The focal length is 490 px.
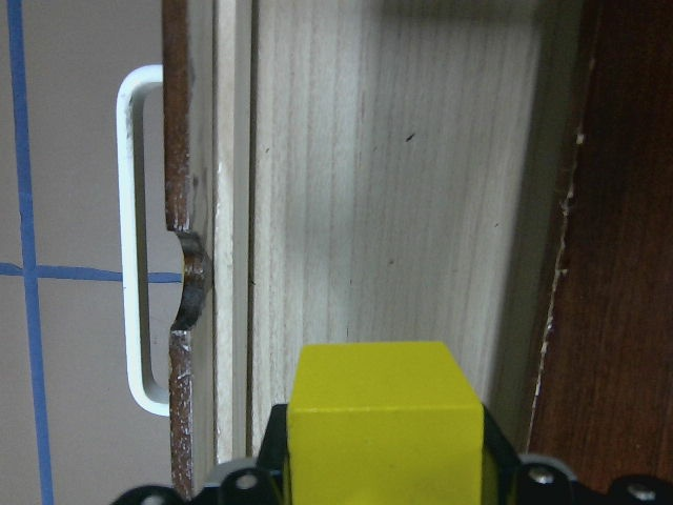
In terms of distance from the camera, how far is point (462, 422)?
0.126 metres

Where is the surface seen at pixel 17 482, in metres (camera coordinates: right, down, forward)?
(-0.278, 0.197, 0.418)

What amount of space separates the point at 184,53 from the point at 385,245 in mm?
135

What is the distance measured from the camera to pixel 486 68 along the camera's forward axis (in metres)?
0.241

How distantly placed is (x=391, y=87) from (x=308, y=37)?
0.154ft

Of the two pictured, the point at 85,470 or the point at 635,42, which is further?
the point at 85,470

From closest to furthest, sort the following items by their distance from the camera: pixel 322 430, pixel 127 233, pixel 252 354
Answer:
pixel 322 430 → pixel 127 233 → pixel 252 354

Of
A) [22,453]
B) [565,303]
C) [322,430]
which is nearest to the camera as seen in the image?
[322,430]

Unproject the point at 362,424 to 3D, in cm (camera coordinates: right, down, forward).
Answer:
(0.6, 4.4, 12.5)

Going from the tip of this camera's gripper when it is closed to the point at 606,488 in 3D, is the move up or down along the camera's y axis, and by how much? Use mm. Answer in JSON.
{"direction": "down", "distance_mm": 36}

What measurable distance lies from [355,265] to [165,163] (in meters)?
0.116

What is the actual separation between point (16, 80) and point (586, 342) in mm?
397

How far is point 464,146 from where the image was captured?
0.249 meters

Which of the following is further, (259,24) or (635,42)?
(259,24)

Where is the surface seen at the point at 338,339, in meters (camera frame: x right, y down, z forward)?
(-0.001, 0.047, 0.270)

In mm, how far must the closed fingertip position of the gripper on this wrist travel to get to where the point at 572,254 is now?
91

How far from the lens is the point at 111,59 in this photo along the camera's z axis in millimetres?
348

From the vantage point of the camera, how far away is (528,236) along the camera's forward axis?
0.851ft

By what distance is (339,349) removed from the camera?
0.527ft

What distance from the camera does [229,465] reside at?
0.120 meters

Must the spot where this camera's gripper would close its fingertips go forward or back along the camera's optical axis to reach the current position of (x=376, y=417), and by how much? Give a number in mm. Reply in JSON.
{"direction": "back", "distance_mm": 35}

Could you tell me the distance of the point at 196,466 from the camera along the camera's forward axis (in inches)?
8.28

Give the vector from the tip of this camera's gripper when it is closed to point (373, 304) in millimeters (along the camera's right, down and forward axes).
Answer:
(6, -30, 106)

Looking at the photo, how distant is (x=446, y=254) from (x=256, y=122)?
0.394 feet

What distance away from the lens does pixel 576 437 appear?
0.619 ft

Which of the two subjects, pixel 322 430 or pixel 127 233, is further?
pixel 127 233

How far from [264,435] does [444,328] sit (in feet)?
0.519
